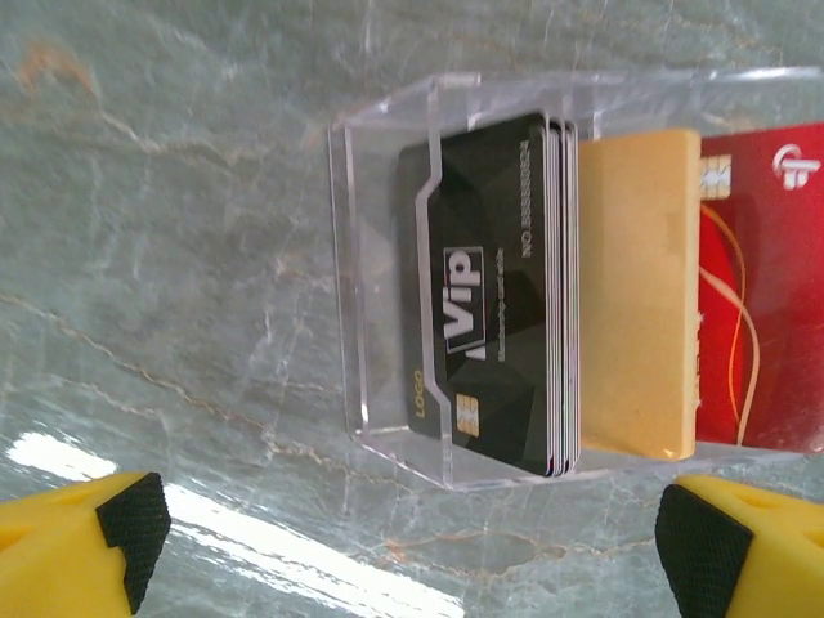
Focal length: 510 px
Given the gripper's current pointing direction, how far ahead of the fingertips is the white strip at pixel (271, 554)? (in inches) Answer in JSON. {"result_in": 1.8}
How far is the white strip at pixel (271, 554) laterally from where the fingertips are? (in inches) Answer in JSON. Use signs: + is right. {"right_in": -1.8}
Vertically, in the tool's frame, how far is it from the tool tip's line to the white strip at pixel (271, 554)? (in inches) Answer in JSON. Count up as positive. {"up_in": -2.9}
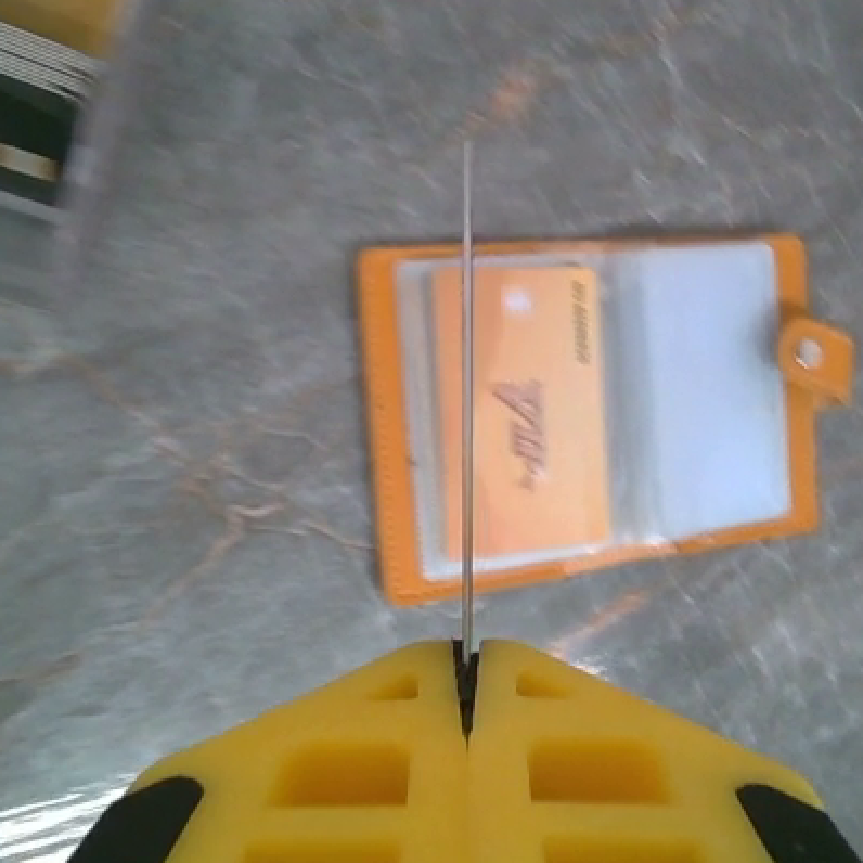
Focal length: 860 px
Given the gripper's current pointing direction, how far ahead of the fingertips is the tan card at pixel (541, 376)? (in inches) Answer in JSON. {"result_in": 6.5}
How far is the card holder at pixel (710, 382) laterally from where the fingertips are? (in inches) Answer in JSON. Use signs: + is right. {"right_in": 3.1}
